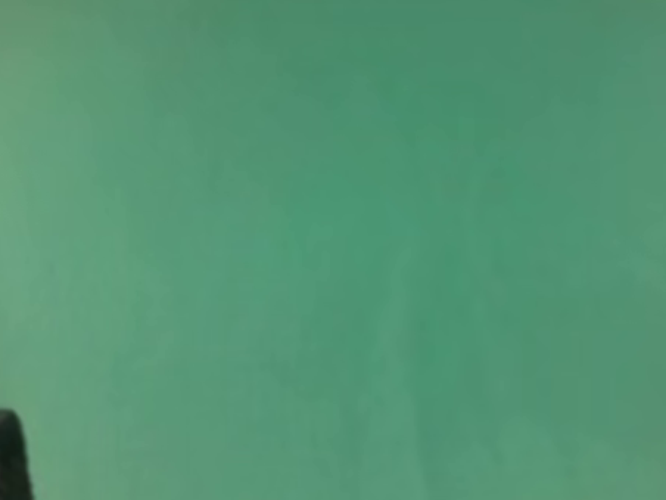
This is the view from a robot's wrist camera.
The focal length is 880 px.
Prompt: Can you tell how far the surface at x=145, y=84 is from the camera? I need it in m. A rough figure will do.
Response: 0.54 meters from the camera.

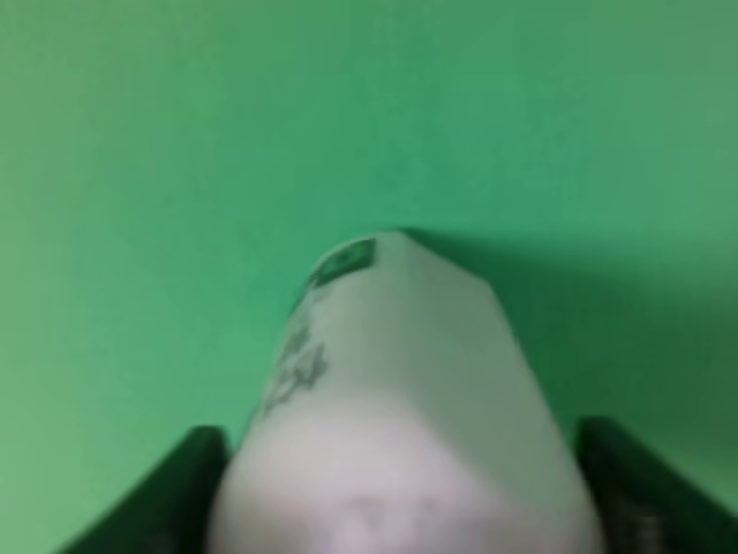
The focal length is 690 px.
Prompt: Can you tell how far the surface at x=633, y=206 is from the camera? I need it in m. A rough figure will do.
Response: 0.18 meters from the camera.

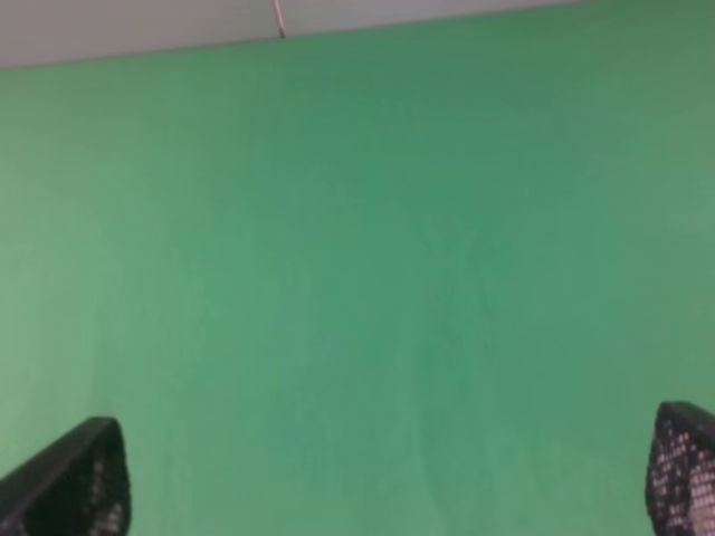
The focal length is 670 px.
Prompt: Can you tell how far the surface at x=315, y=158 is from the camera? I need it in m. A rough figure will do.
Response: 0.54 meters from the camera.

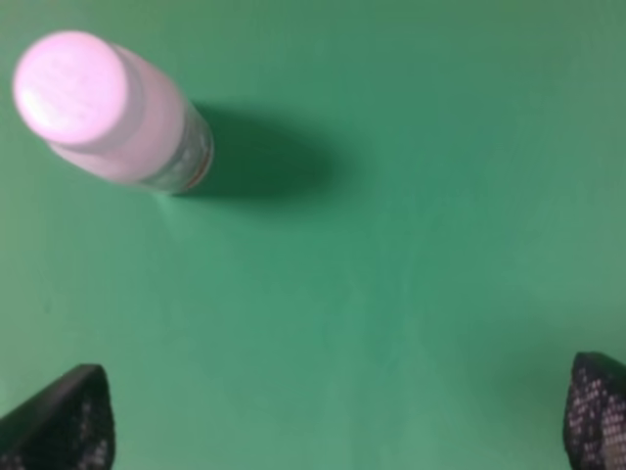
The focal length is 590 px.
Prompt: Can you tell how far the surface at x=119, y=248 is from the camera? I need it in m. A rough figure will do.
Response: 0.35 meters from the camera.

